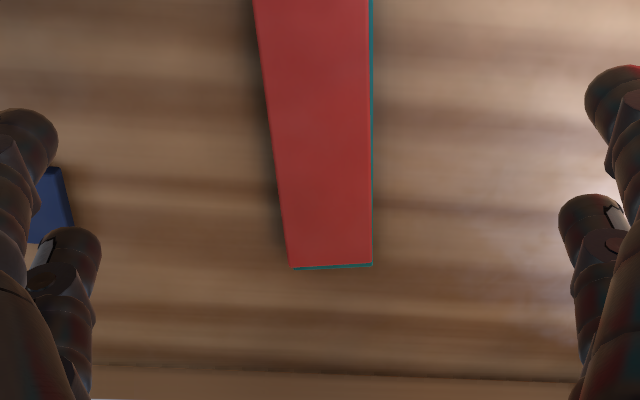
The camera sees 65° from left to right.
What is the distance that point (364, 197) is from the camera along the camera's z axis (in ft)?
0.881

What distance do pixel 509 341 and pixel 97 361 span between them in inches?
11.94

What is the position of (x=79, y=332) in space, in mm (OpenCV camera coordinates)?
(-54, 30, 113)

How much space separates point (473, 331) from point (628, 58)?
7.94 inches

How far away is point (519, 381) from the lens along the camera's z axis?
1.267ft

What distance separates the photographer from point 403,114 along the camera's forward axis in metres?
0.264

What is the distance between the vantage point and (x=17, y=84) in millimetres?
252

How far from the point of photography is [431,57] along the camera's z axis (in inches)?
9.73

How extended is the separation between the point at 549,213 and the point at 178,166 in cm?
22.0

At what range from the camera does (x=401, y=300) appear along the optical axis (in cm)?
33.9

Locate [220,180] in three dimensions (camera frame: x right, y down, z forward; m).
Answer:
(-0.057, -0.011, 0.285)

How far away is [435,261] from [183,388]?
0.201 metres

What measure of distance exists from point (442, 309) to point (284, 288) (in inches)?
4.34

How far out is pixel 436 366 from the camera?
377 millimetres

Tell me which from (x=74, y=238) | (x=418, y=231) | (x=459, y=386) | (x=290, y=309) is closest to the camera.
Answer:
(x=74, y=238)

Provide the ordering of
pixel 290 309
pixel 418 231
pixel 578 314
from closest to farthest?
pixel 578 314, pixel 418 231, pixel 290 309

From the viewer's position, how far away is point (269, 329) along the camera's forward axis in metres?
0.353

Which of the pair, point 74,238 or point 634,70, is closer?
point 634,70

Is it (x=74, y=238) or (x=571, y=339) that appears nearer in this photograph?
(x=74, y=238)

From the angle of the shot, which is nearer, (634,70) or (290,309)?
(634,70)

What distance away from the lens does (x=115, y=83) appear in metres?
0.253

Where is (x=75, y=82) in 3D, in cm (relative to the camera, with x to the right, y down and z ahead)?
(-12.4, -5.9, 25.2)

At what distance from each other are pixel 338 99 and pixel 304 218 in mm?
72
